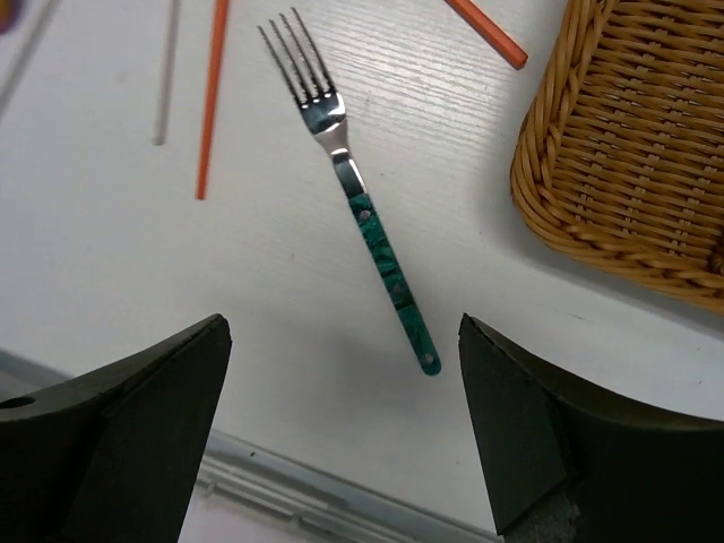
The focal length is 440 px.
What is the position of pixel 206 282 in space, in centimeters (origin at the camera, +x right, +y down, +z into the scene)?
(-9.9, 0.3, 28.0)

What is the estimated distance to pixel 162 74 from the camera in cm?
25.6

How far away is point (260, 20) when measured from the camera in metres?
0.24

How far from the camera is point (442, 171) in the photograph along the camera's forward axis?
0.814 ft

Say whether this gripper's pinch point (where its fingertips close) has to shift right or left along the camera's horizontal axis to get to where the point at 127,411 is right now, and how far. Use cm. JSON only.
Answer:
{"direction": "left", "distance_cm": 4.0}

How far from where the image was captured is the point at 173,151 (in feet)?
0.87

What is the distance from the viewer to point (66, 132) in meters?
0.27

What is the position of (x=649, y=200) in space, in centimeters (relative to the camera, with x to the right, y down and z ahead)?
(15.2, -4.1, 23.2)

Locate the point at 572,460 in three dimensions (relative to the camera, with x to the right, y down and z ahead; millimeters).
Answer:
(35, 30, 73)

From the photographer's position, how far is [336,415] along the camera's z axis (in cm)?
28.9

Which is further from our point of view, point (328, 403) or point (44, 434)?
point (328, 403)

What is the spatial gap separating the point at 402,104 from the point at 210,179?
12.1cm

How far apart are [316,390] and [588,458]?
0.23 m

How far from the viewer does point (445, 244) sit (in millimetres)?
257

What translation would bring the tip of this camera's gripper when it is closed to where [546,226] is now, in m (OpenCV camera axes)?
(0.085, -0.039, 0.040)

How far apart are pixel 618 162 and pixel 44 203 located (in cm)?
34.4

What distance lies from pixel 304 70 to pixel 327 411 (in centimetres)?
20.7

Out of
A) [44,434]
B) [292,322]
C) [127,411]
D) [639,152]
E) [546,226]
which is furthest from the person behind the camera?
[292,322]

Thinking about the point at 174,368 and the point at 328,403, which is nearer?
the point at 174,368

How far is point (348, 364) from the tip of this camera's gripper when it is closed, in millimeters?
136

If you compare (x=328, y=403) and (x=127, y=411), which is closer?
(x=127, y=411)

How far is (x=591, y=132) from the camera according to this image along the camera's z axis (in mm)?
228

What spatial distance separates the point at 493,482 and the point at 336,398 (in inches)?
7.12

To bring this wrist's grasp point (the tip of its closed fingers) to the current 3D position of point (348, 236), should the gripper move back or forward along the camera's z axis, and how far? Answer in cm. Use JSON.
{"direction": "forward", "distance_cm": 11.3}

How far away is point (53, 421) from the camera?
6.6cm

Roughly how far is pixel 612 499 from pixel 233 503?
0.31 meters

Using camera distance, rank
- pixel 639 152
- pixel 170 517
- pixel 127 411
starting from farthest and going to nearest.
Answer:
pixel 639 152 > pixel 170 517 > pixel 127 411
